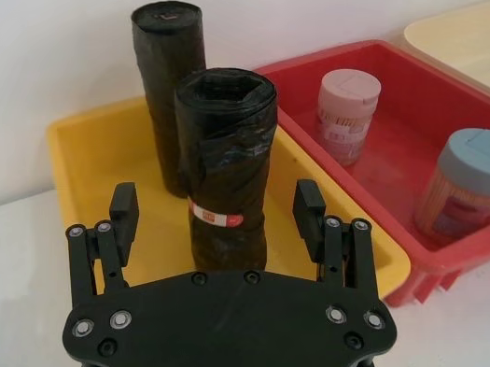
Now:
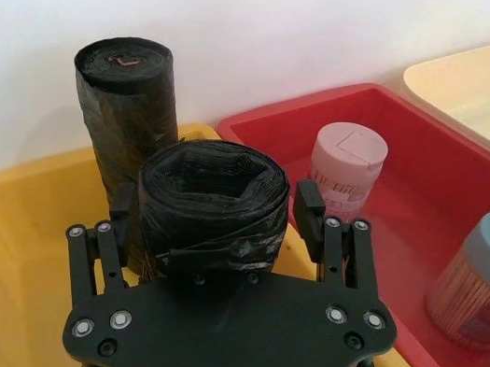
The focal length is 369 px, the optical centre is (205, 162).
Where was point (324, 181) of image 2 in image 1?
[328, 117]
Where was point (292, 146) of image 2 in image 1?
[305, 96]
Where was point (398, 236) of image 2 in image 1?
[395, 166]
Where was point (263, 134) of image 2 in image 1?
[278, 85]
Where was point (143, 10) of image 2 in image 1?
out of view
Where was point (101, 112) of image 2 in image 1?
[151, 54]
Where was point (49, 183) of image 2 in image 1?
[107, 124]
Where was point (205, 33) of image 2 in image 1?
out of view
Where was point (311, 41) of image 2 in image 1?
[317, 2]
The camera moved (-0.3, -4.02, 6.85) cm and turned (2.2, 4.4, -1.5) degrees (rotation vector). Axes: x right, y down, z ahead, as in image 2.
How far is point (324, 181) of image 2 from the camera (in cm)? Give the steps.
Match in image 1: (328, 117)
Lens distortion: small
Without the rotation = (328, 117) rotated by (-2.2, -4.4, 1.5) degrees = (298, 135)
Disparity in y = 135 - 181 = -46 px
Pixels from centre = 135 - 162 = -27 px
Depth = (focal length · move down - pixels from centre · move ahead) / disparity = (369 · (-4.02) - (-27) · 6.85) / (-46) = (-1483.38 - (-184.95)) / (-46) = -1298.43 / (-46) = 28.2 cm
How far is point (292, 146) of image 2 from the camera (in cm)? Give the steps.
Match in image 1: (305, 96)
Lens distortion: small
Without the rotation = (305, 96) rotated by (-2.2, -4.4, 1.5) degrees = (276, 114)
Disparity in y = 114 - 146 = -32 px
Pixels from centre = 114 - 162 = -48 px
Depth = (focal length · move down - pixels from centre · move ahead) / disparity = (369 · (-4.02) - (-48) · 6.85) / (-32) = (-1483.38 - (-328.8)) / (-32) = -1154.58 / (-32) = 36.1 cm
